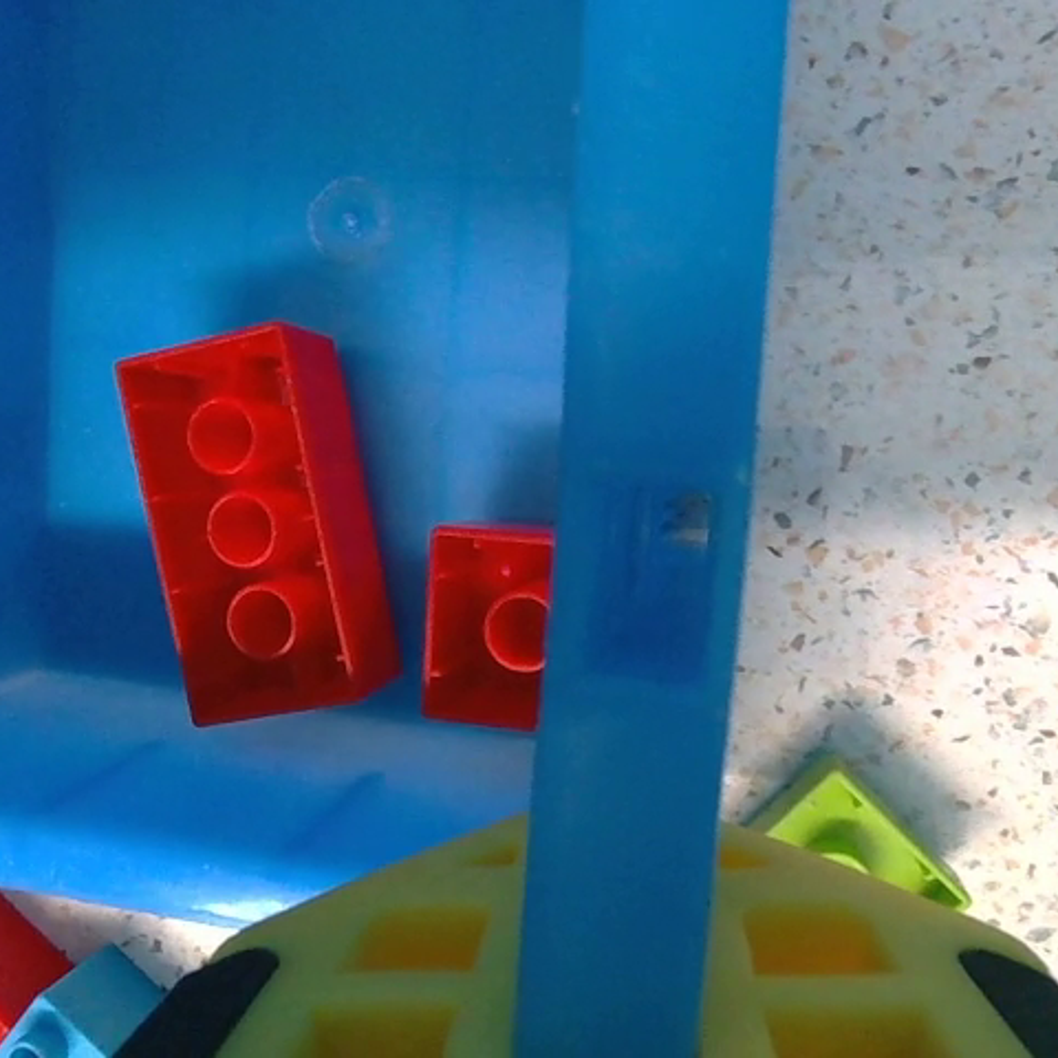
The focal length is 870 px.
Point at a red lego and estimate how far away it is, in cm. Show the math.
Pixel: (236, 417)
Edges: (221, 336), (302, 709)
Apparent span = √((302 - 221)² + (709 - 336)²) = 382 px
Physical span ≈ 6.5 cm
Depth = focal length · physical span / apparent span = 870 · 6.5 / 382 = 14.8 cm
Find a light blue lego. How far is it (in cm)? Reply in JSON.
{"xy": [91, 1012], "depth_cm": 17.1}
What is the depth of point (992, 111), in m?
0.145
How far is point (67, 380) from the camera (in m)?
0.173
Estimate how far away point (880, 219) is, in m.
0.150
